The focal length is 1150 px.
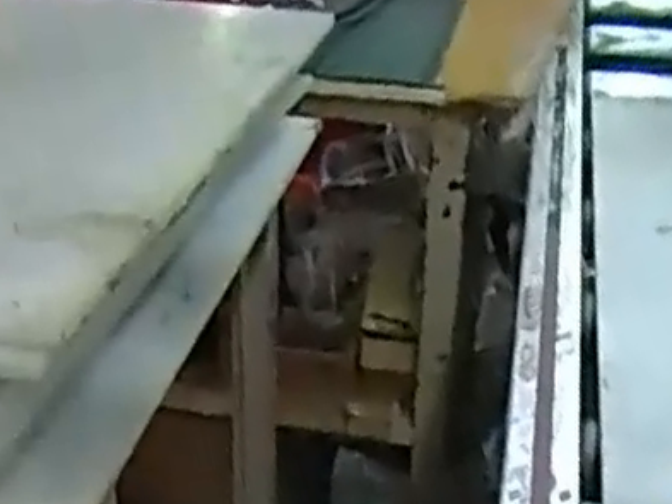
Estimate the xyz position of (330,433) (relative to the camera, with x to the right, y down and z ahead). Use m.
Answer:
(-0.007, 0.228, 1.450)

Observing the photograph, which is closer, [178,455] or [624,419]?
[624,419]

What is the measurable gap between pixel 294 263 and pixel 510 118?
0.327 meters

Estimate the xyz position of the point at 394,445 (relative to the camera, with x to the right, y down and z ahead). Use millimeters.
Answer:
(72, 243, 1451)

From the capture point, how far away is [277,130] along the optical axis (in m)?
1.031

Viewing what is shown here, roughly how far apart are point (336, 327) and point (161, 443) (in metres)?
0.293

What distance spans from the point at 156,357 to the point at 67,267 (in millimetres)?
122

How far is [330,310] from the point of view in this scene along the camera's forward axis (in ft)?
4.594

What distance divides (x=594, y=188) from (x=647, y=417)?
346 millimetres

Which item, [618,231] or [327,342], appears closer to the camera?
[618,231]

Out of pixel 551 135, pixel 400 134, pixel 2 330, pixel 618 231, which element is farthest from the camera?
pixel 400 134

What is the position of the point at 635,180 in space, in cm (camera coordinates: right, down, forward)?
(25.1, -6.0, 100.1)

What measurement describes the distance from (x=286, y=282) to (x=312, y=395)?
0.536 ft

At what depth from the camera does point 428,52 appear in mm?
1407

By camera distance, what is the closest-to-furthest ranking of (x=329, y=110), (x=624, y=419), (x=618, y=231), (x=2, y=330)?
(x=2, y=330), (x=624, y=419), (x=618, y=231), (x=329, y=110)

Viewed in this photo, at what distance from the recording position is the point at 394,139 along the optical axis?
68.73 inches

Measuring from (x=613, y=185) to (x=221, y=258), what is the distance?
36.0 centimetres

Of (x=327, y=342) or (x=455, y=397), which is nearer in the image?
(x=327, y=342)

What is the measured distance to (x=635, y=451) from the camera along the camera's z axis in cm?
66.1

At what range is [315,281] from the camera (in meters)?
1.369

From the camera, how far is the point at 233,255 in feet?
2.805

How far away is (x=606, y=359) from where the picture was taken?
2.421ft

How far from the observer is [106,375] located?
0.751 meters
